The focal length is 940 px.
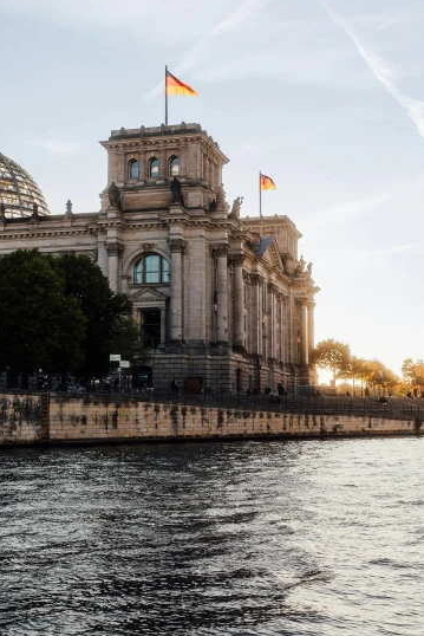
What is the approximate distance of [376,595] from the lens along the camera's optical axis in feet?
46.3

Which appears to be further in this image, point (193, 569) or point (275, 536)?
point (275, 536)

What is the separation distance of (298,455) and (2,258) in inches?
1198

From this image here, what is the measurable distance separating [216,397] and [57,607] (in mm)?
59215

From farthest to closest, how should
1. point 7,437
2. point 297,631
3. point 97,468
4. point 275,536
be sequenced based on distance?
point 7,437, point 97,468, point 275,536, point 297,631

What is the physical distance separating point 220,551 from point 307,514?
6.30 m

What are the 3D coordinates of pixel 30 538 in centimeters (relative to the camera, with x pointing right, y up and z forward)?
(-373, -451, 1920)

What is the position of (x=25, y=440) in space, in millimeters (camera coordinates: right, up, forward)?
(-10485, -6872, 52505)

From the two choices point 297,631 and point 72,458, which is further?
point 72,458

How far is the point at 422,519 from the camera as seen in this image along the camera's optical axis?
23.2 m

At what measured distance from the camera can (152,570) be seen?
622 inches

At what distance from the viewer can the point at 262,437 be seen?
72.3 metres

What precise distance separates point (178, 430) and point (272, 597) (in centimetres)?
4969

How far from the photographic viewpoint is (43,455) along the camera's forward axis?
4539 cm

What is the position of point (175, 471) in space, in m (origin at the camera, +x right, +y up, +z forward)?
(-1.44, -6.01, 36.88)

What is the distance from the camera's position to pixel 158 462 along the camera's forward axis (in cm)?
4152

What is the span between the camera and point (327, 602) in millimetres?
13721

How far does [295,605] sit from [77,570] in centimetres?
422

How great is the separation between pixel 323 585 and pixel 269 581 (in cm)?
87

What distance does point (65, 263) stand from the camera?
76.8 meters

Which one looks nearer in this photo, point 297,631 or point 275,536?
point 297,631

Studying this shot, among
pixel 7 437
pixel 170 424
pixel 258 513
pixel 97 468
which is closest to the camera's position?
pixel 258 513

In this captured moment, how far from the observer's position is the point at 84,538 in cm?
1926
